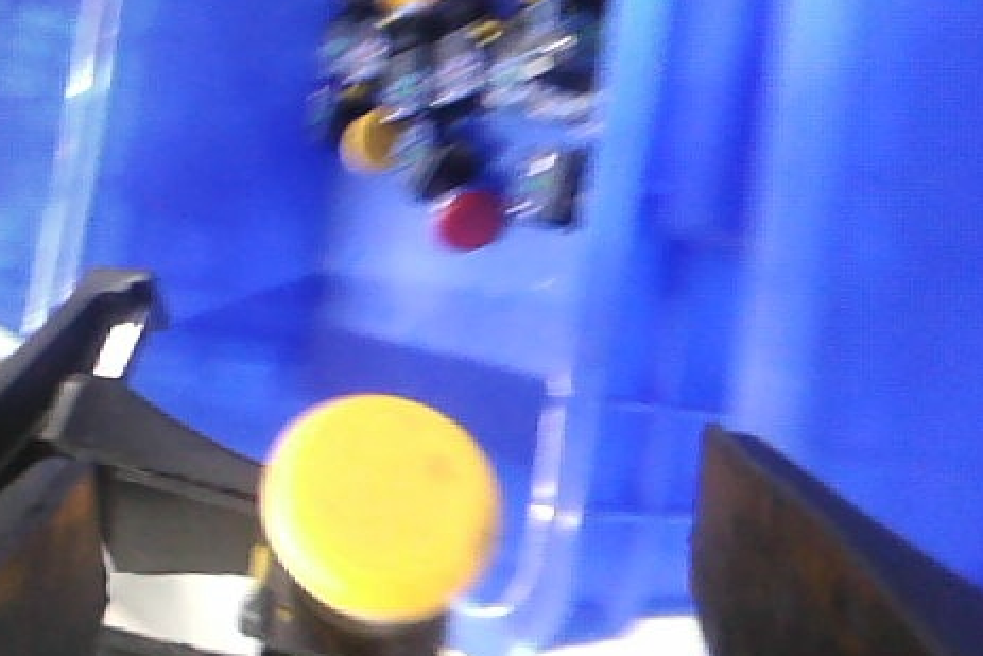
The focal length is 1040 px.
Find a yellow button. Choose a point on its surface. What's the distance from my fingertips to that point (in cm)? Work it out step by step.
Where the fingertips would meet: pixel (402, 524), depth ~ 11.7 cm
Yellow button: pixel (378, 495), depth ~ 16.4 cm
Forward = object depth - fingertip depth = 16.4 - 11.7 = 4.7 cm
Right of the fingertips ~ -0.2 cm
Down from the fingertips ~ 0.9 cm
Distance = sqrt(forward**2 + right**2 + down**2) = sqrt(4.7**2 + (-0.2)**2 + 0.9**2) = 4.8 cm
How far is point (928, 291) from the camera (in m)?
0.214
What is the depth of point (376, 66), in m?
0.603
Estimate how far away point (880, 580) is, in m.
0.082
